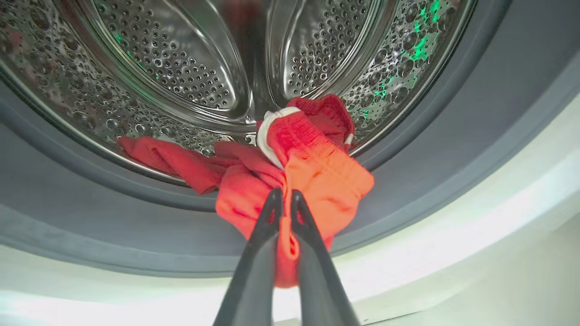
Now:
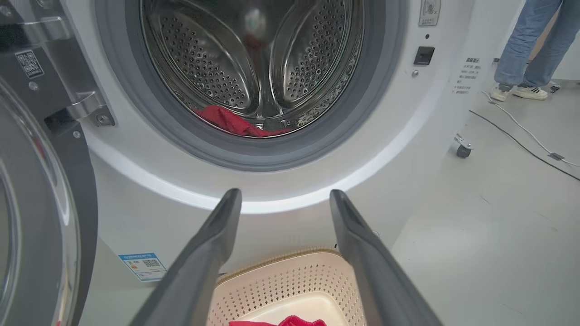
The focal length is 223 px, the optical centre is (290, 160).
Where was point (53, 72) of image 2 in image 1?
out of view
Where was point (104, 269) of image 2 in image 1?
out of view
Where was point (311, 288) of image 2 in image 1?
out of view
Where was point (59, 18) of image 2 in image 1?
out of view
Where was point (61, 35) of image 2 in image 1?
out of view
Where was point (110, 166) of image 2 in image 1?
out of view
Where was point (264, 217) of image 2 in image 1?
out of view
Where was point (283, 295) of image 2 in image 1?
out of view
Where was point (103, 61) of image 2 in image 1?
out of view
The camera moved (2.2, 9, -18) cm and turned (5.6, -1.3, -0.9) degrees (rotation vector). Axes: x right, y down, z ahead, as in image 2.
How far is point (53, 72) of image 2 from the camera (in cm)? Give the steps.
Match in image 1: out of view, so can't triangulate
Depth ≈ 18.2 cm
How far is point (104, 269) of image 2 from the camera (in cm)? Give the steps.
Match in image 1: out of view, so can't triangulate
Depth ≈ 48.6 cm
